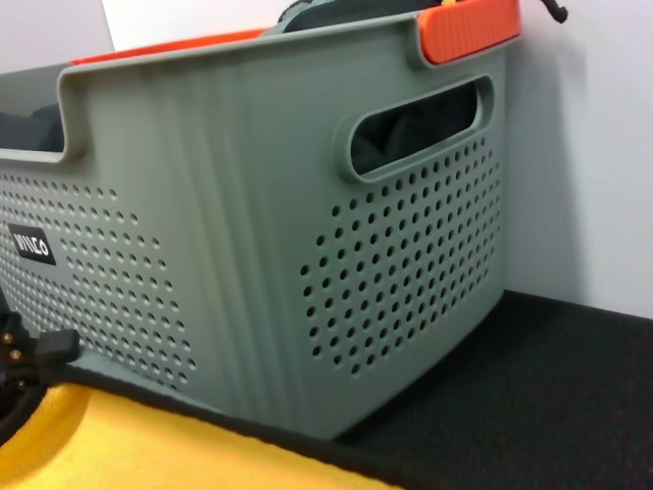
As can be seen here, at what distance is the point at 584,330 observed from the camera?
0.38m

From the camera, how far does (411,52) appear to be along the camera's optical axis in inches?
10.36

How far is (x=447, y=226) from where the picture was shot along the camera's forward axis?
33.2 cm

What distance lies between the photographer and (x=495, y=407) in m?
0.32

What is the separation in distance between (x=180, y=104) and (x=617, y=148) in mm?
263

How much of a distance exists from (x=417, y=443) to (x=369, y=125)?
0.15 metres

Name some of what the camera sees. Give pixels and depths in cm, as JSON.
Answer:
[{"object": "box", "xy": [254, 226], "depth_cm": 24.3}, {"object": "white wall", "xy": [592, 153], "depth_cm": 37.5}]

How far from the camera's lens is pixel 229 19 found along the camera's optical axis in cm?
59.1

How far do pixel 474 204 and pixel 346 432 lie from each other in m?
0.14

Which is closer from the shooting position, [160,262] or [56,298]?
[160,262]

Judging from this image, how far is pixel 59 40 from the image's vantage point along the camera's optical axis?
70.7cm

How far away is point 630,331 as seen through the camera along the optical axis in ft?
1.21

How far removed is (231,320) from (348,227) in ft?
0.21

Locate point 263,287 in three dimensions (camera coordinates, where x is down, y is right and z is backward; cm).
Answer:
(1.7, -2.9, -25.5)

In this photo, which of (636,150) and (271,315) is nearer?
(271,315)

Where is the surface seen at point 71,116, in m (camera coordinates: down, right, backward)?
(-0.052, -0.105, -0.250)

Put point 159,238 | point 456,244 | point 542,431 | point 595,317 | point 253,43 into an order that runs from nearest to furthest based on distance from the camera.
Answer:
point 253,43, point 159,238, point 542,431, point 456,244, point 595,317

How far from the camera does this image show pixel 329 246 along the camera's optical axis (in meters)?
0.27
